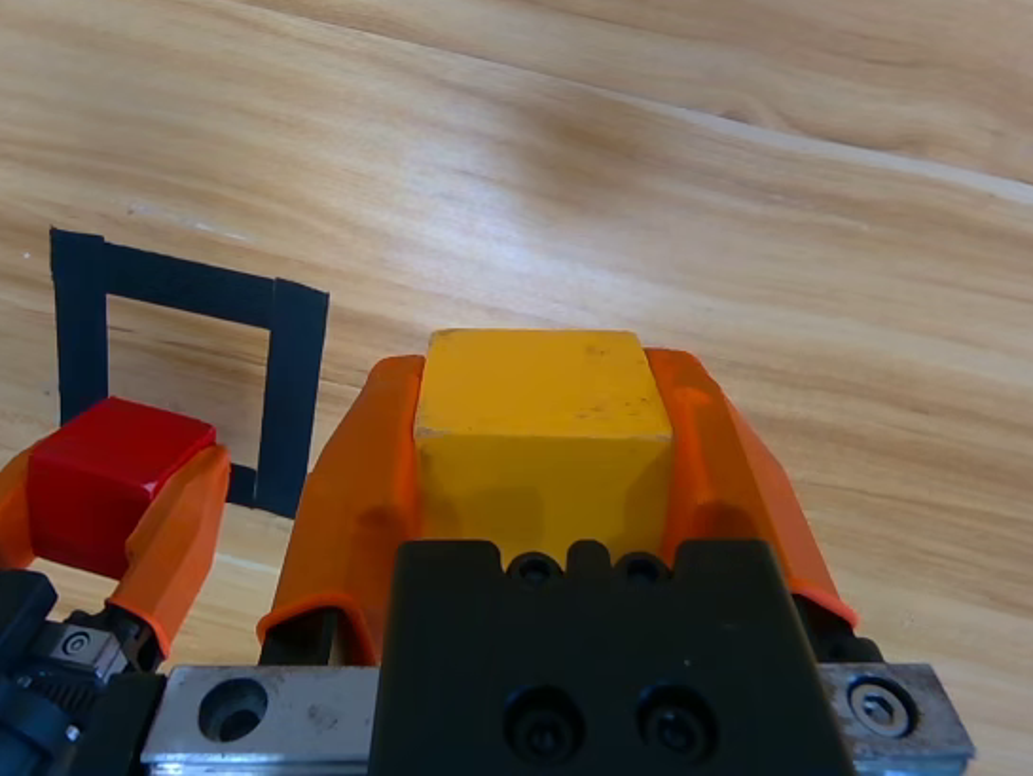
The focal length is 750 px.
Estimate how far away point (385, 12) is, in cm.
22.2
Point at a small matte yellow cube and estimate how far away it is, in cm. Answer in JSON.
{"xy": [544, 433], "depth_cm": 11.2}
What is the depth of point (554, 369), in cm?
12.7
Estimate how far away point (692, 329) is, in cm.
25.4
